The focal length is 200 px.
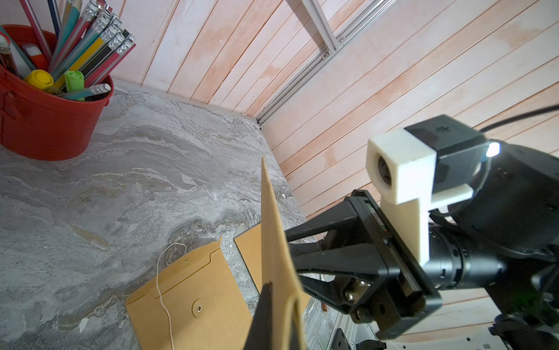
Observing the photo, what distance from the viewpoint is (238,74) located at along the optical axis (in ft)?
1.977

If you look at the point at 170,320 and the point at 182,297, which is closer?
the point at 170,320

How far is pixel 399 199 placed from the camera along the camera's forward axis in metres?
0.111

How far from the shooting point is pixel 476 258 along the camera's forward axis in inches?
5.88

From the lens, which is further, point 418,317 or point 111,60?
point 111,60

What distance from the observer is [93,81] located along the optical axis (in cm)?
23.6

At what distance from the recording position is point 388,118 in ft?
2.163

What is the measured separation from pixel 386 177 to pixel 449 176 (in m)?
0.029

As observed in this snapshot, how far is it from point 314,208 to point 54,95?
75.6 centimetres

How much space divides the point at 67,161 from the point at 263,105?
64.6 cm

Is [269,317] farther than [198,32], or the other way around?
[198,32]

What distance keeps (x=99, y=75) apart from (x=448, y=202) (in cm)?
35.7

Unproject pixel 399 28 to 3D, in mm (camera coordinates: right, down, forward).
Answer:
(393, -442, 614)

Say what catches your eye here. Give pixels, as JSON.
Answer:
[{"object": "loose string", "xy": [157, 286]}]

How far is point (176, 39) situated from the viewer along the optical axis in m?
0.429

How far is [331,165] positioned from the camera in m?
0.766

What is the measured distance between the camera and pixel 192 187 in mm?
416

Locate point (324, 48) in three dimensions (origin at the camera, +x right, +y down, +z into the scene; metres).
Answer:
(0.173, -0.427, 0.683)
